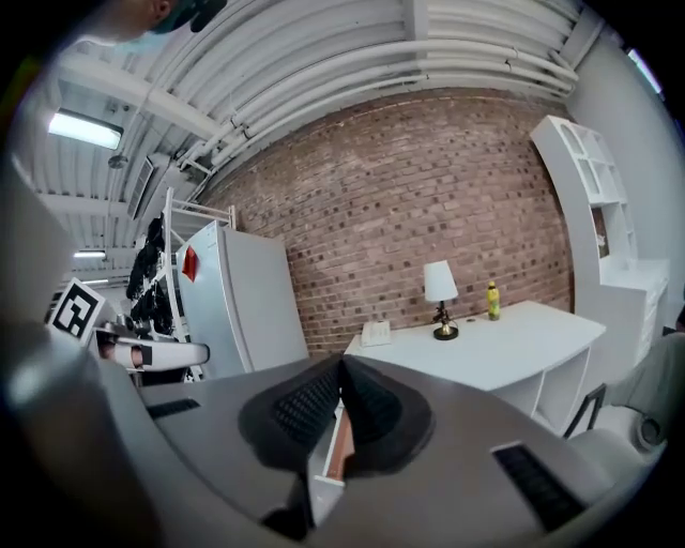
The z-distance from the camera to the brick wall seen at x=428, y=213 is 0.897 meters.
Of point x=328, y=339 and point x=442, y=206, the shallower in depth is point x=442, y=206.
From the viewpoint of this photo, point x=314, y=130 is 1.081 meters away.
